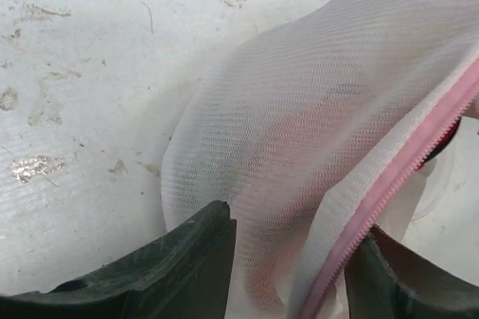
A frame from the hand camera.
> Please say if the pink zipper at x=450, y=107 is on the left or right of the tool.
right
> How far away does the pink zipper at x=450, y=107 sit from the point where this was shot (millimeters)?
105
